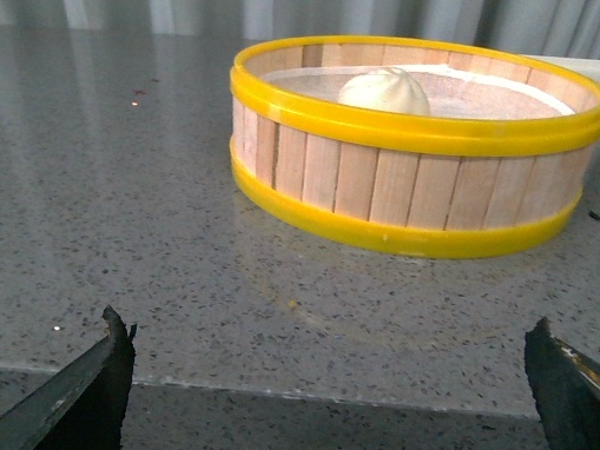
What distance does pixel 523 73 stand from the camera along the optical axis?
1.140 ft

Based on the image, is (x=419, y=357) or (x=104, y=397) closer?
(x=104, y=397)

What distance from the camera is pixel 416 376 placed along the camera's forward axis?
0.166 metres

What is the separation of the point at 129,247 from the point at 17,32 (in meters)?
0.683

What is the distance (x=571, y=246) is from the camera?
0.251 m

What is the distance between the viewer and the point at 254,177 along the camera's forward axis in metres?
0.261

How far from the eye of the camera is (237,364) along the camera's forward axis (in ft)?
0.541

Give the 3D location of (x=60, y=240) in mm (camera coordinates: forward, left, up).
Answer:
(224, 117, -8)

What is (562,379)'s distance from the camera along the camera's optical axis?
0.287ft

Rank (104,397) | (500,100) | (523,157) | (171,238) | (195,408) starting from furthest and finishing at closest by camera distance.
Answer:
1. (500,100)
2. (171,238)
3. (523,157)
4. (195,408)
5. (104,397)

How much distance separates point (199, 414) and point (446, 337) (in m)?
0.098

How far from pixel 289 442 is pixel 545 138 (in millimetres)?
166

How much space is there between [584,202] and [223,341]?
249mm

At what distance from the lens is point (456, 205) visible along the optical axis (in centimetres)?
21.8

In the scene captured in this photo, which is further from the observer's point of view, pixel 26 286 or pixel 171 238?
pixel 171 238

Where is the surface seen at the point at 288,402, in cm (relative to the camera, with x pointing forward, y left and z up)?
(15.6, 0.4, -6.0)

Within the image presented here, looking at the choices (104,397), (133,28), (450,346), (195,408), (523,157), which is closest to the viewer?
(104,397)

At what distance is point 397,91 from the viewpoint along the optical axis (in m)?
0.277

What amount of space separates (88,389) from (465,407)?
0.410ft

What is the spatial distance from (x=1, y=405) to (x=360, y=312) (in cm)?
14.0

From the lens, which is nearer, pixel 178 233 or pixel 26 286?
pixel 26 286

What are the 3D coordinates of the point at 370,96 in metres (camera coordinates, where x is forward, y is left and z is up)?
(0.276, -0.040, 0.074)

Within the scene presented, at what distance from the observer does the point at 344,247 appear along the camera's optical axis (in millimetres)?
235
